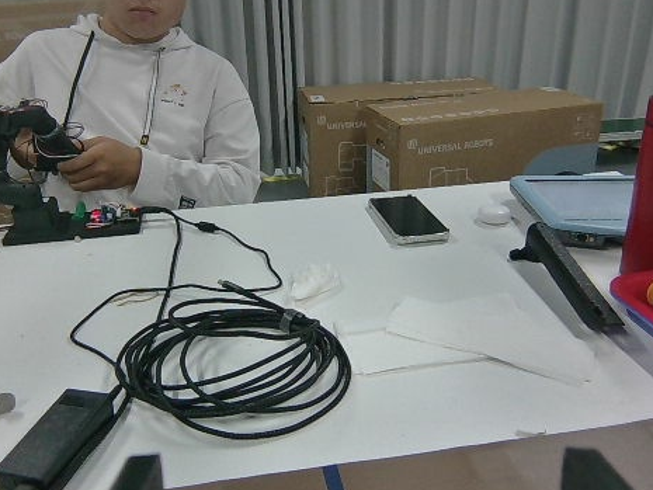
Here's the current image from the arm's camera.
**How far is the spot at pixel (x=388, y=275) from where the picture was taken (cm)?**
Maybe 83.5 cm.

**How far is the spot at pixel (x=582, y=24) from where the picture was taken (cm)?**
Maybe 342.9 cm.

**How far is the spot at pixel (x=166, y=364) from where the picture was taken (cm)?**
Maybe 66.6 cm.

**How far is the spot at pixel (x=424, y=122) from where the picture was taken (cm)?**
Maybe 254.9 cm.

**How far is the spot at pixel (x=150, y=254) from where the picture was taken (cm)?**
Maybe 91.0 cm.

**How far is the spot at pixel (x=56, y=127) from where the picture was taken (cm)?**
Maybe 106.7 cm.

